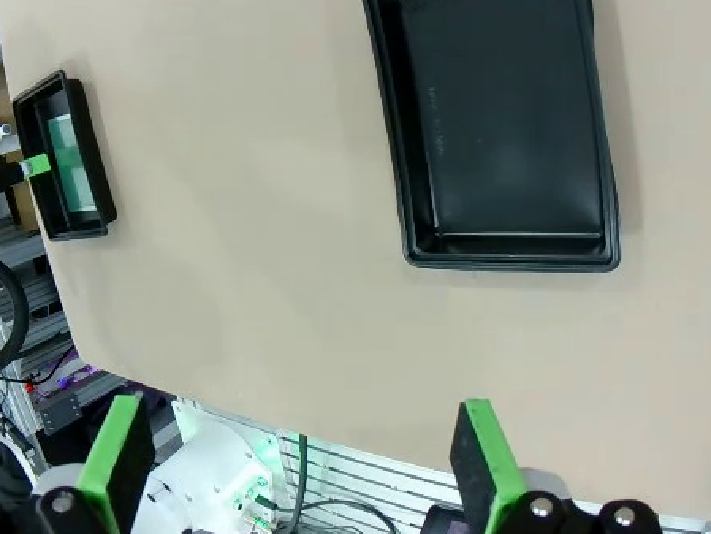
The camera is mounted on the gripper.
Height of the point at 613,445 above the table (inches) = 0
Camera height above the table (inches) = 14
